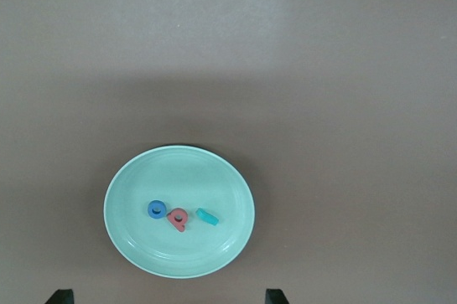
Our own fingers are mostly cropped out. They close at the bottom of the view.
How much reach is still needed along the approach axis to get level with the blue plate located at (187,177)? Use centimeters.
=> approx. 26.9 centimetres
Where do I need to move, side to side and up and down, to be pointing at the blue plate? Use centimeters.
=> right: 0.5 centimetres / up: 3.3 centimetres
